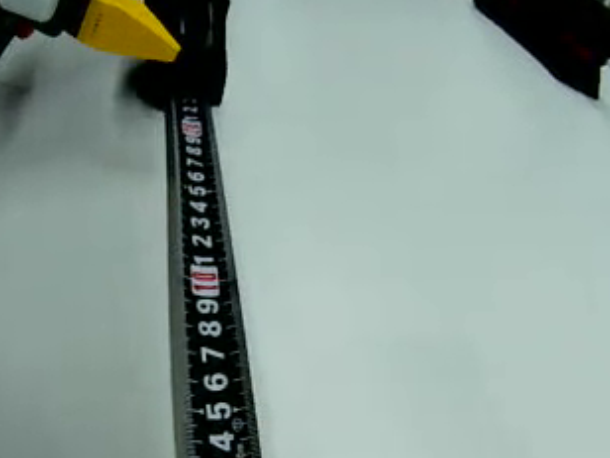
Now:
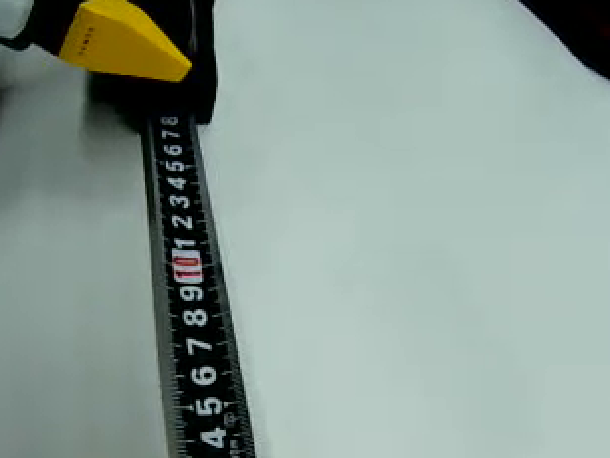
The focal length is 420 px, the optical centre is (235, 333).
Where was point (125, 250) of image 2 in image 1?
[143, 194]
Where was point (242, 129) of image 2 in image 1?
[246, 116]
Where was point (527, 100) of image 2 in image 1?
[499, 107]
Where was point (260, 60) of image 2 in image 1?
[265, 69]
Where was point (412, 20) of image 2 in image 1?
[400, 45]
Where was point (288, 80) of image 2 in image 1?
[286, 84]
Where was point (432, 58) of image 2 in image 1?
[413, 73]
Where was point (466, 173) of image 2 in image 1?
[435, 155]
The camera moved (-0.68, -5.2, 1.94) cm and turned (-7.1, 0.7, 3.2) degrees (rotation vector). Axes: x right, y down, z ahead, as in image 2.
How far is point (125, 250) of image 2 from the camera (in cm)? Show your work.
In image 1: (143, 194)
Lens distortion: too large to triangulate
Depth: about 15.3 cm
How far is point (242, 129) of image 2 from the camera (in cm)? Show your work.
In image 1: (246, 116)
Lens distortion: too large to triangulate
Depth: about 17.1 cm
